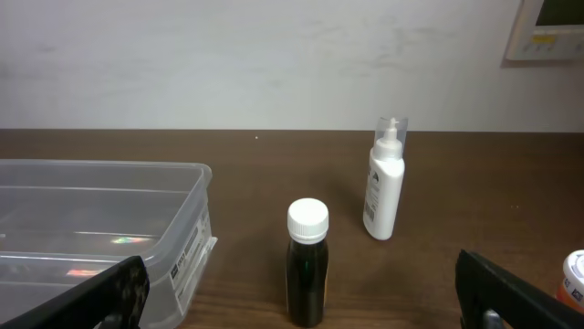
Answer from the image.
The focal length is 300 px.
Input: Suppose the white cap at [308, 219] and the white wall fitting at [552, 26] switched positions. On which side of the white cap at [308, 219] would the white wall fitting at [552, 26] then be, right or left?
Output: left
Input: If you rotated this photo by 180 degrees, would the white cap at [308, 219] be the higher of the two, compared with the white wall fitting at [552, 26]?
Output: yes
Input: If the white wall fitting at [552, 26] and the white spray bottle at [385, 181] traded places, would the white spray bottle at [385, 181] then be on the right or left of the white wall fitting at [552, 26] in the photo?
Output: right
